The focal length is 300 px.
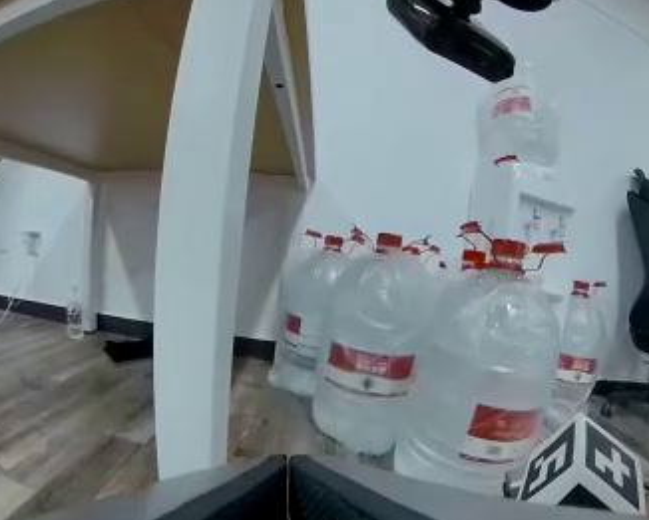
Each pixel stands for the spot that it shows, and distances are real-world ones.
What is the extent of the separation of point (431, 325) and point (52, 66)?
2.553 feet

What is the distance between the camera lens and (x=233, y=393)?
80.3cm

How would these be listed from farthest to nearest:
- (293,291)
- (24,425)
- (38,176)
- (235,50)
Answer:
1. (38,176)
2. (293,291)
3. (24,425)
4. (235,50)

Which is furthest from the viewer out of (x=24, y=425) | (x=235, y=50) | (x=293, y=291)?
(x=293, y=291)

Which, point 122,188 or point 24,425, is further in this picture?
point 122,188

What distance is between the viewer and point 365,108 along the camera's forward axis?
3.749ft

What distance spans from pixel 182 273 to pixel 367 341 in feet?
1.630

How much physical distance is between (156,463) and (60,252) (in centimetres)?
119.3

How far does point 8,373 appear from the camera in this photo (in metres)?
0.568

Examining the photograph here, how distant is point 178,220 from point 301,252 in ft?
2.662

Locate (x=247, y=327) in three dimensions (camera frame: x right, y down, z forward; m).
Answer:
(-0.296, 0.261, 1.118)

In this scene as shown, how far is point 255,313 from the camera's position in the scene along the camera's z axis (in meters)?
1.118

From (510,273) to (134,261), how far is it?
126.3 cm

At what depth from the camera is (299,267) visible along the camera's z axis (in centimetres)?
94.8

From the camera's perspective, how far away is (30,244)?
1077 millimetres

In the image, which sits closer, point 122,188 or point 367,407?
point 367,407

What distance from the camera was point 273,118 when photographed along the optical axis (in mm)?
535

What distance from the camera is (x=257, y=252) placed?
1113 mm

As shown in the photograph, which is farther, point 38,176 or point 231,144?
point 38,176

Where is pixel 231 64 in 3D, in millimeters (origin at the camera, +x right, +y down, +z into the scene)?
(-58, -134, 184)

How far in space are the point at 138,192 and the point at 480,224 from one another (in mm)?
1318

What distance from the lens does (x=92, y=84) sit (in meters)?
0.425

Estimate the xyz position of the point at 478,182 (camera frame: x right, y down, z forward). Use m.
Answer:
(0.580, -0.301, 1.102)
